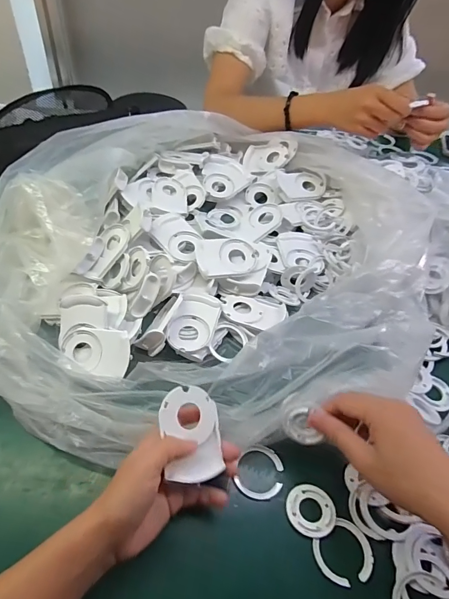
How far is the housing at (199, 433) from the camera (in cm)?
34.3
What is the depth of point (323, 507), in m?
0.350
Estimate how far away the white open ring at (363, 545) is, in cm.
33.2
